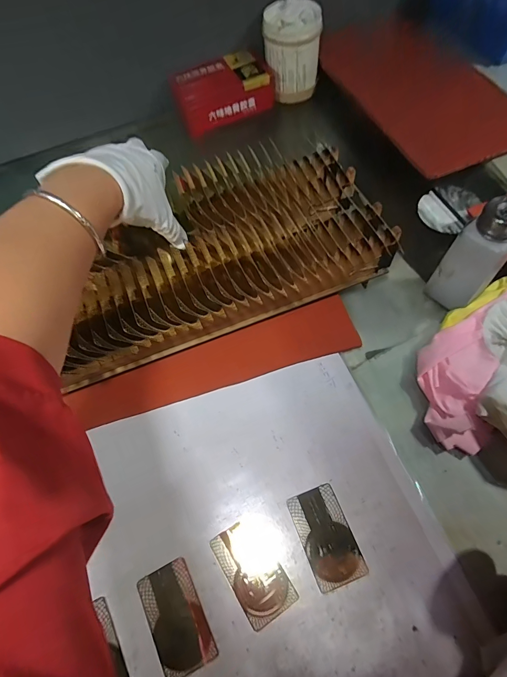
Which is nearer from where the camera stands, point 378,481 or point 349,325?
point 378,481

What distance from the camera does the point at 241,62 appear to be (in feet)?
2.15

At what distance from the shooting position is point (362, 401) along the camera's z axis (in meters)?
0.38

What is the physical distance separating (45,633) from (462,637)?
13.08 inches

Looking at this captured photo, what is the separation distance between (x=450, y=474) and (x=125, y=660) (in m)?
0.35

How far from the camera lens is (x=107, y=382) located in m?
0.40

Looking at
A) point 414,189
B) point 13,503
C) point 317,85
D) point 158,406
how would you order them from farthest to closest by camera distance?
point 317,85 > point 414,189 > point 158,406 > point 13,503

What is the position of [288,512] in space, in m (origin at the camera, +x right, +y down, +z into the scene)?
(0.036, 0.176, 0.325)

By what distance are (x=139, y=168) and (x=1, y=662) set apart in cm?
33.2

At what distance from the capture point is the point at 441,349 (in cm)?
38.2

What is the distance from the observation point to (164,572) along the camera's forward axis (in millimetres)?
310

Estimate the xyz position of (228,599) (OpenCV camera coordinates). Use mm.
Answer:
(-23, 243, 295)

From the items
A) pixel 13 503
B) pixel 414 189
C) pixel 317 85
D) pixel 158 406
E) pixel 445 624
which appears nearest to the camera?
pixel 13 503

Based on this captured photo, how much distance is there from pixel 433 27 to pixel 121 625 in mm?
1026

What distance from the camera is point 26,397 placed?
0.561ft

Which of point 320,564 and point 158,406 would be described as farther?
point 158,406

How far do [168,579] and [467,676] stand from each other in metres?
0.27

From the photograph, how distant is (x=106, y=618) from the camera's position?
11.52 inches

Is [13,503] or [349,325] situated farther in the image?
[349,325]

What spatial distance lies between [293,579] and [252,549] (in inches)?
1.80

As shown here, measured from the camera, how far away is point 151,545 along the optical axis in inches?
12.68

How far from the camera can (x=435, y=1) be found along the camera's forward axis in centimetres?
67.5

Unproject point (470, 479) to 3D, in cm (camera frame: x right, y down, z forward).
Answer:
(22.3, 14.6, 33.2)
